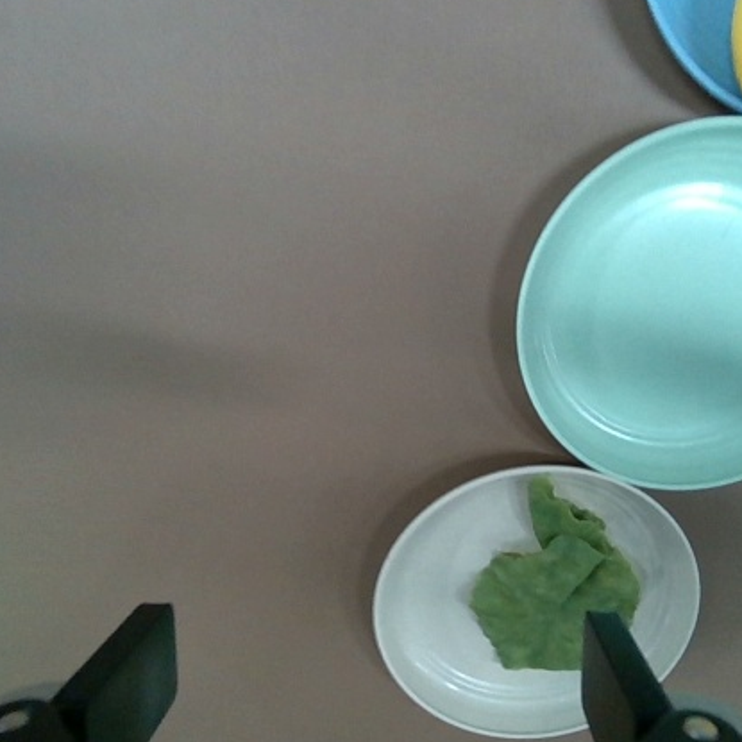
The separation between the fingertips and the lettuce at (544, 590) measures 27 cm.
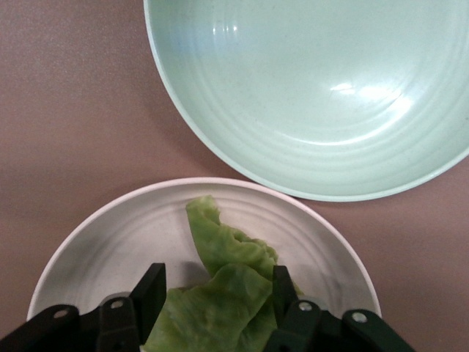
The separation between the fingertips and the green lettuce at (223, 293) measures 1 cm.
